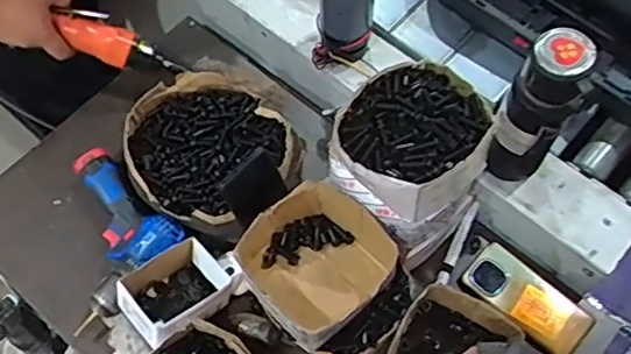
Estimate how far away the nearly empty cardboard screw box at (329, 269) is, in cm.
78.5
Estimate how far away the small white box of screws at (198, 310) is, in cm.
84.3
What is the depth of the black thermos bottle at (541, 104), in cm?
79.4
